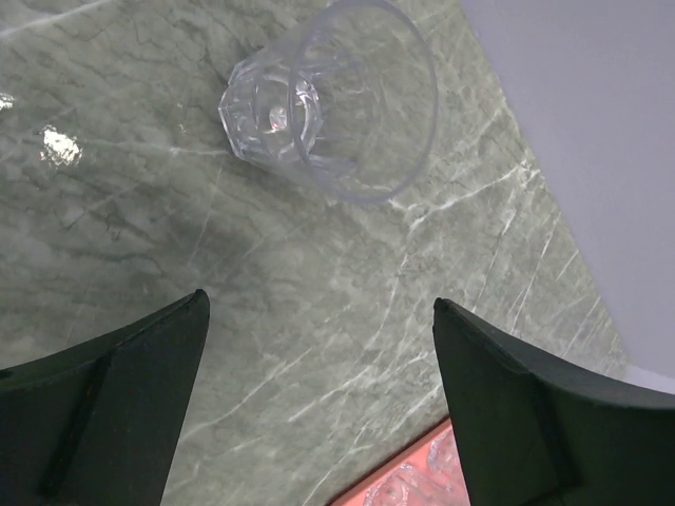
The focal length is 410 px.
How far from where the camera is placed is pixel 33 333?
0.636ft

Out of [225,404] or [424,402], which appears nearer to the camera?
[225,404]

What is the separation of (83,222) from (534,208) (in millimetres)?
430

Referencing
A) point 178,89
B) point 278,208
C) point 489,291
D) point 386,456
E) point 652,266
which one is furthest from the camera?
point 652,266

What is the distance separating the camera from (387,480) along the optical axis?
39.5 cm

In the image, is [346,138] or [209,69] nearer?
[209,69]

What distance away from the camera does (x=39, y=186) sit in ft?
0.599

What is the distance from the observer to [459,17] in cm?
32.0

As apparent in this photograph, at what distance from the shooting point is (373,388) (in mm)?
356

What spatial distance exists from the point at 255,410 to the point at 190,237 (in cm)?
13.2

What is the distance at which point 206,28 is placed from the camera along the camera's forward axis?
8.27 inches

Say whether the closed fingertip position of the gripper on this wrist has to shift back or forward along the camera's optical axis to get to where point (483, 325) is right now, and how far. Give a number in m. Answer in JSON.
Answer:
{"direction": "back", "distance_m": 0.038}

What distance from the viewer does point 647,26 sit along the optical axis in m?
0.266

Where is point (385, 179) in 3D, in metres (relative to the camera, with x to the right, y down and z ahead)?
(0.037, -0.057, 0.310)

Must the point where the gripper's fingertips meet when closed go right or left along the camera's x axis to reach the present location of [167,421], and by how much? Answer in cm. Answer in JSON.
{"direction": "left", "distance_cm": 4.2}

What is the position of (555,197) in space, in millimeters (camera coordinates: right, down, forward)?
(258, -68, 482)

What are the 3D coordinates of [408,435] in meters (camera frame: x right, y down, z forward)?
(0.072, 0.178, 0.406)

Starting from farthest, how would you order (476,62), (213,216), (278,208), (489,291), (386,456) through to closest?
(489,291)
(386,456)
(476,62)
(278,208)
(213,216)

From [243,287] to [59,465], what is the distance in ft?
0.611

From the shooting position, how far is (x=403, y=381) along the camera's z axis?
38.1cm

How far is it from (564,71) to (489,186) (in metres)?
0.112

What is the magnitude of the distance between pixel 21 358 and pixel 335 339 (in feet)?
0.634

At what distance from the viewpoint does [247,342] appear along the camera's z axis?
268mm

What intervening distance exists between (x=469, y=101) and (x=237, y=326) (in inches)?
10.37

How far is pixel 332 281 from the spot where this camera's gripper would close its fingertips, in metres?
0.152

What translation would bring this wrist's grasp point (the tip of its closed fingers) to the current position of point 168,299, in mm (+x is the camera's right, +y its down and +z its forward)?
(-88, 7, 81)

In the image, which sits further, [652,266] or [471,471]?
[652,266]
